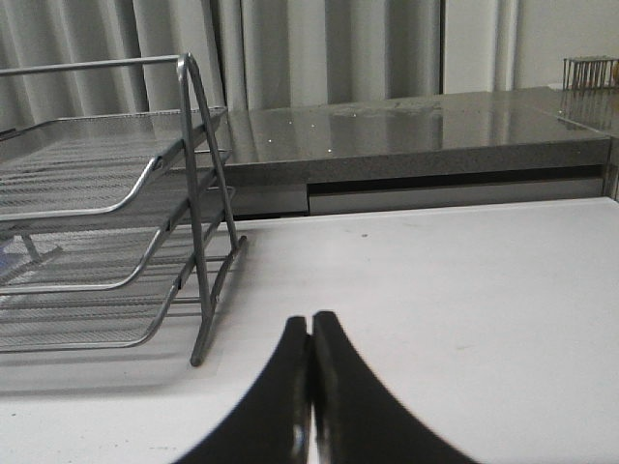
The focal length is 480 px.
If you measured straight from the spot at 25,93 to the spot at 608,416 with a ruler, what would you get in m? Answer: 1.54
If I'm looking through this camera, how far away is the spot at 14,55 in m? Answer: 1.32
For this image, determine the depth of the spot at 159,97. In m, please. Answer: 1.36
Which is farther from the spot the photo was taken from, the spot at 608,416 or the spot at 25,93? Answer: spot at 25,93
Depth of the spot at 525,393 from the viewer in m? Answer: 0.38
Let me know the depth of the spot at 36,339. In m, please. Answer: 0.48
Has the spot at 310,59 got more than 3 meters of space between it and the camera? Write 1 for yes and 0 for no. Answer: 0
